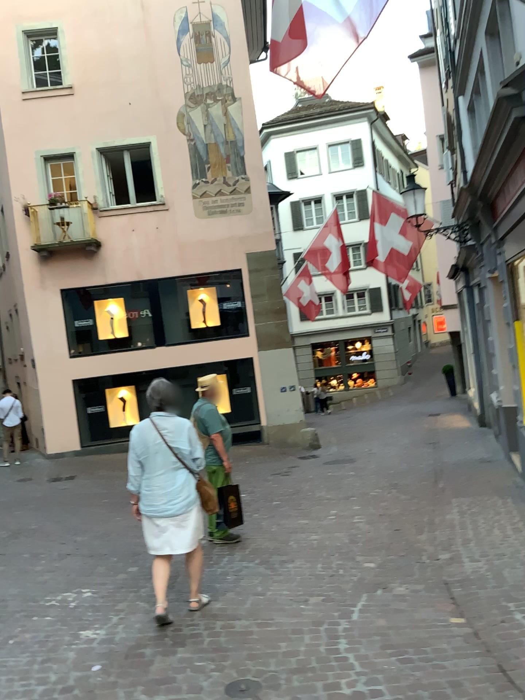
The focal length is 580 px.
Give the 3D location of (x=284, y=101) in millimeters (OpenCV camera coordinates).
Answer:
(188, -1962, 4746)

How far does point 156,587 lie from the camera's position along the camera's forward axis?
3875 mm

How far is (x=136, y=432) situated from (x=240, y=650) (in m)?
1.51

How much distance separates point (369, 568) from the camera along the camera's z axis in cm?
460

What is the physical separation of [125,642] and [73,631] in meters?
0.45

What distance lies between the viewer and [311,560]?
4836mm

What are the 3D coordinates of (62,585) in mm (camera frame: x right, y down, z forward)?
(-1601, 1961, 4711)

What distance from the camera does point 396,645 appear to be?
327 centimetres

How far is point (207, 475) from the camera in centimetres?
420

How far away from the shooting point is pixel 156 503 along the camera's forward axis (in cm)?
393

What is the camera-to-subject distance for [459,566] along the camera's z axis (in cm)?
449

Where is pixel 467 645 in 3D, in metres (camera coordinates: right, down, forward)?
(1.13, 1.66, 3.20)

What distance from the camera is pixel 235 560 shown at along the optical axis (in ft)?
16.0

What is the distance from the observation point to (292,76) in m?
4.45
